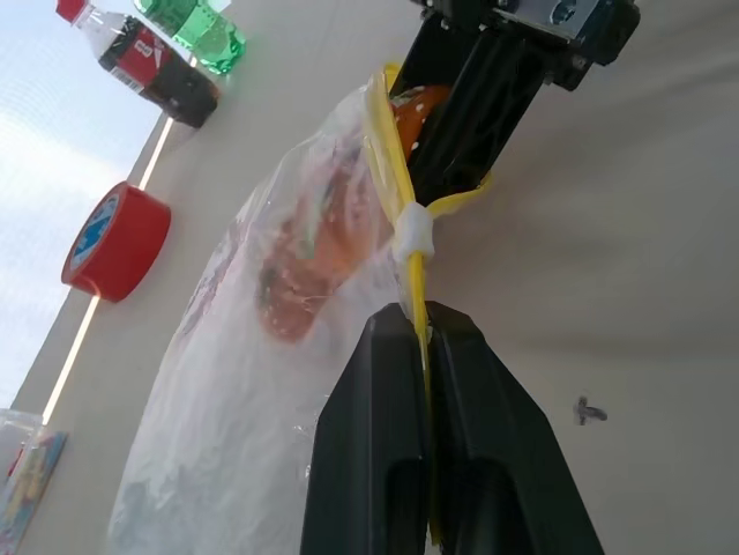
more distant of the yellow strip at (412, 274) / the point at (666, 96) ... the point at (666, 96)
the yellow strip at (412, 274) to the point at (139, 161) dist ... 65.1 centimeters
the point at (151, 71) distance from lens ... 44.4 centimeters
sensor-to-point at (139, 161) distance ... 62.6 centimeters
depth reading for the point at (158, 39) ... 44.5 centimeters
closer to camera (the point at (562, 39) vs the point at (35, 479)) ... the point at (562, 39)
